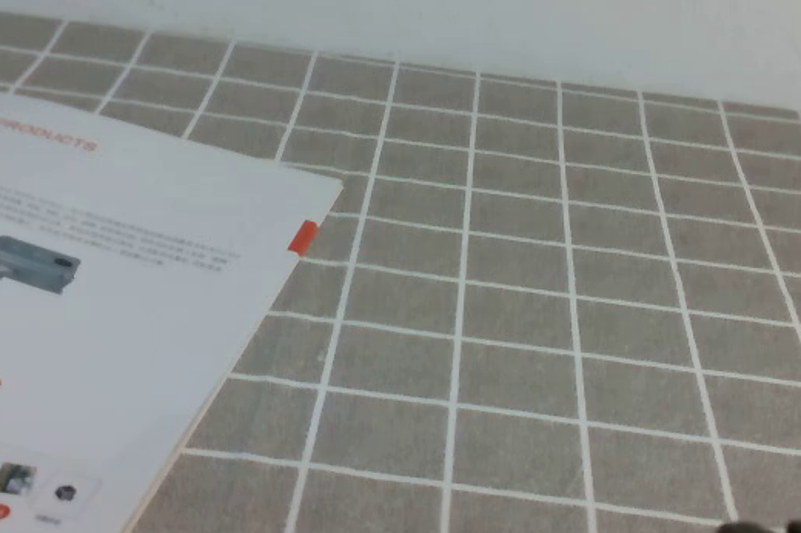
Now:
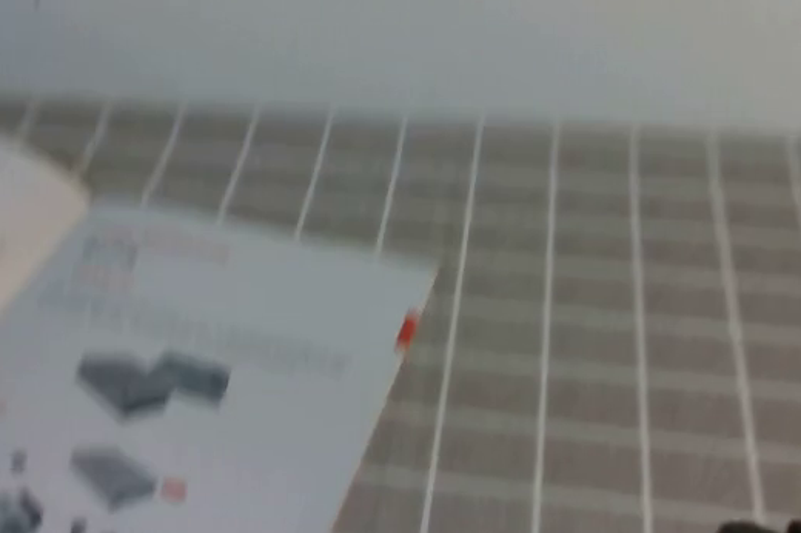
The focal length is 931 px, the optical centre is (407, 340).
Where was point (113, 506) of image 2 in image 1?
out of view
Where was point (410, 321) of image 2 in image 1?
[306, 232]
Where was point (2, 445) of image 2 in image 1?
out of view
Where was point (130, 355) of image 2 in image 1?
out of view
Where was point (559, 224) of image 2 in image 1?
[482, 155]
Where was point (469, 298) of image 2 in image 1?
[378, 213]
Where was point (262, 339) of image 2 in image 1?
[125, 235]
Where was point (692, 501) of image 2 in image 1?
[636, 422]
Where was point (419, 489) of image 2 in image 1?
[307, 394]
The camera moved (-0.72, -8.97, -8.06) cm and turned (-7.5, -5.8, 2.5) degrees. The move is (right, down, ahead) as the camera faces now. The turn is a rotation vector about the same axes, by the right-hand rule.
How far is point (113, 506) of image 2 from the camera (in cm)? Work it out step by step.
Same point in image 1: out of view, so can't triangulate
Depth ≈ 40.6 cm
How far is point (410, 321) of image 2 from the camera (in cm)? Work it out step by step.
Same point in image 1: (306, 232)
Lens distortion: small
Corrected for the turn = (306, 232) rotated by (7.5, 5.8, -2.5) degrees = (392, 109)
Disparity in y = 109 − 321 = -212 px
Pixels from centre = 109 − 340 = -231 px
Depth = (focal length × move down − pixels from centre × move ahead) ÷ disparity = (931 × (-8.97) − (-231) × (-8.06)) ÷ (-212) = (-8351.07 − 1861.86) ÷ (-212) = -10212.93 ÷ (-212) = 48.2 cm
